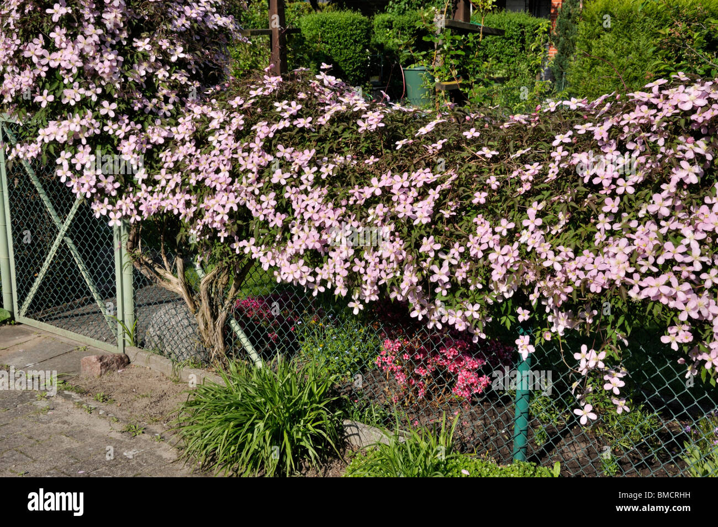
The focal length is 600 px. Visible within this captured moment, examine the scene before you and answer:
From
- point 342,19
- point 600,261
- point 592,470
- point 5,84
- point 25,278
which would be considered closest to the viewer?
point 600,261

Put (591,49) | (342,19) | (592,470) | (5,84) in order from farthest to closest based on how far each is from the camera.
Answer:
(342,19) > (591,49) > (5,84) > (592,470)

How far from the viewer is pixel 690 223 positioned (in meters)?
2.38

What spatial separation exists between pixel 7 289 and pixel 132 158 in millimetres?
2643

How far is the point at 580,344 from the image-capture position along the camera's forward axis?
13.8 ft

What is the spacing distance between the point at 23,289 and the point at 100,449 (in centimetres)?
274

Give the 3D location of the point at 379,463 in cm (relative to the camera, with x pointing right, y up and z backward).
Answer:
(10, -101, -302)

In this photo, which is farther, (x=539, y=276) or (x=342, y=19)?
(x=342, y=19)

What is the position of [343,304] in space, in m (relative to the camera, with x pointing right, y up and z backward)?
(-0.10, -0.27, -3.93)

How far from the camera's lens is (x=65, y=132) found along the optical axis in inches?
156

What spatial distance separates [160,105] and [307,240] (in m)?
1.65

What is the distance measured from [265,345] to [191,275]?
50.3 inches

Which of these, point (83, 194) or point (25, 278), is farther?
point (25, 278)

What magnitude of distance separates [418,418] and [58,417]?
2.38 metres

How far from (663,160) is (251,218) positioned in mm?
2229

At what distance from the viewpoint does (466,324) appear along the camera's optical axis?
2.91 metres

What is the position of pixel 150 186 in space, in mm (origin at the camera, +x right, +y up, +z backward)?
(-1389, 515, -3979)

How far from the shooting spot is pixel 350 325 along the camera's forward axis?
379cm

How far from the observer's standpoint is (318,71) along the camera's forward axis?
12.4 m

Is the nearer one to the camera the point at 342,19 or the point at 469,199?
the point at 469,199

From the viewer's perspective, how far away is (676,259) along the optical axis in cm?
234

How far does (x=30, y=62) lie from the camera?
411 cm

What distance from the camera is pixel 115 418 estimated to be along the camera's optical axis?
3.95 meters
